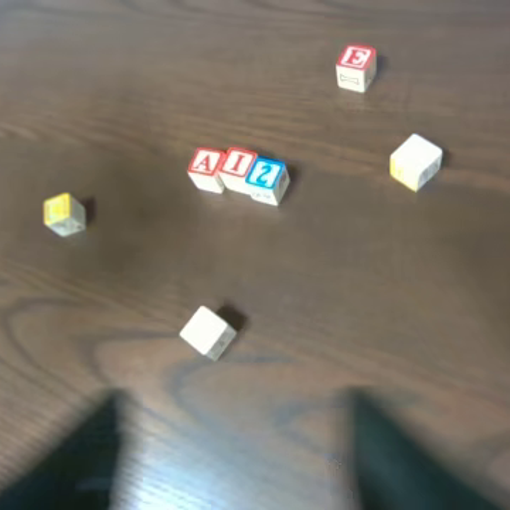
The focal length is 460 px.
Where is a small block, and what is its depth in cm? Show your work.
Location: (65, 211)
Edges: (65, 193), (65, 235)
Size in pixels = 235 - 193 = 42 px
Real size ≈ 4.5 cm
Depth = focal length * real size / size in pixels = 460 * 4.5 / 42 = 49.3 cm
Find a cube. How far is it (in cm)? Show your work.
Location: (414, 157)
Edges: (400, 146), (431, 177)
Size in pixels = sqrt((431 - 400)^2 + (177 - 146)^2) = 44 px
Real size ≈ 3.7 cm
Depth = focal length * real size / size in pixels = 460 * 3.7 / 44 = 38.7 cm
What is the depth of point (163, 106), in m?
0.535
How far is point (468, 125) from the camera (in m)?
0.415
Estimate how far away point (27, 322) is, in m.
0.467
